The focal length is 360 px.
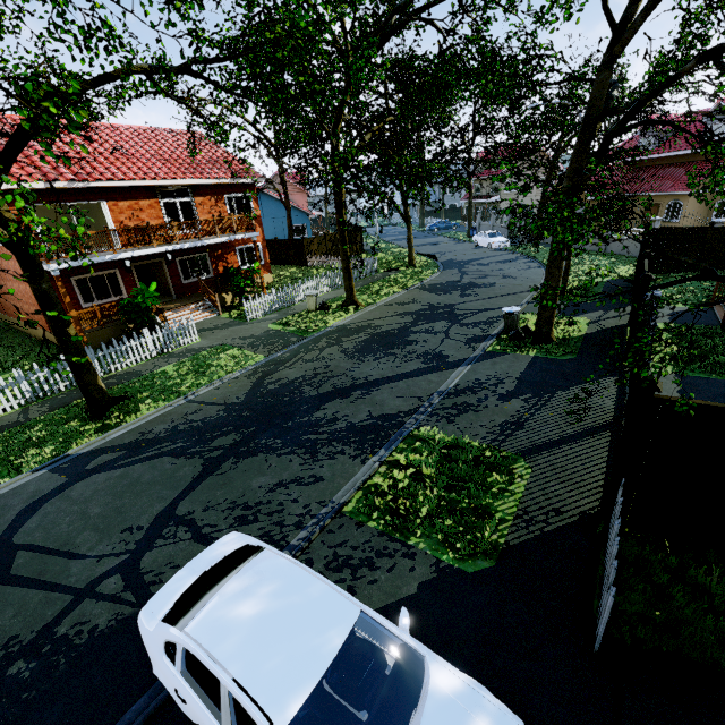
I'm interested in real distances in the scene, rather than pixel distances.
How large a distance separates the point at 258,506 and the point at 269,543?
92 centimetres

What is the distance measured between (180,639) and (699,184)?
15488 millimetres

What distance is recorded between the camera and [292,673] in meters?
3.23

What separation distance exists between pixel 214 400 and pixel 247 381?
1360 mm

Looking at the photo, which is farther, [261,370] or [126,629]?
[261,370]

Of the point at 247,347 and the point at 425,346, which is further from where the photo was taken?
the point at 247,347

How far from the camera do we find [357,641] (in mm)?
4273

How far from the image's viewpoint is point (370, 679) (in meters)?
3.86

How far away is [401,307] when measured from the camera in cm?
1859

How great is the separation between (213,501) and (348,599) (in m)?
4.51

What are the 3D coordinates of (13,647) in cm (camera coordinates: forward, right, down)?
(506, -488, 398)

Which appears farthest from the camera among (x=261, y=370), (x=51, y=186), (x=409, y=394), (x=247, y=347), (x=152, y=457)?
(x=247, y=347)

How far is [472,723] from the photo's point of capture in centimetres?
316

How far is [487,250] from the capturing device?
107ft

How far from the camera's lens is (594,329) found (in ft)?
44.3

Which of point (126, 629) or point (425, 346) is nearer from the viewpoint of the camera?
point (126, 629)

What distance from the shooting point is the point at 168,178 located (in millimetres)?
18344

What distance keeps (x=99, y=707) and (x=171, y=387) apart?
8.97 m

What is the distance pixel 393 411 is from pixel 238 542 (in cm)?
545

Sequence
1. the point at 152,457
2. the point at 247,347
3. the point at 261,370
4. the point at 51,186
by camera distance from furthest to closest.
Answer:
the point at 247,347 → the point at 261,370 → the point at 152,457 → the point at 51,186

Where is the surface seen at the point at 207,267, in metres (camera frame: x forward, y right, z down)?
(21.77, -9.28, -5.68)

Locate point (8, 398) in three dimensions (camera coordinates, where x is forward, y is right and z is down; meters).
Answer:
(11.91, -11.63, 1.17)

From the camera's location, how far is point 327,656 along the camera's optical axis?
335cm
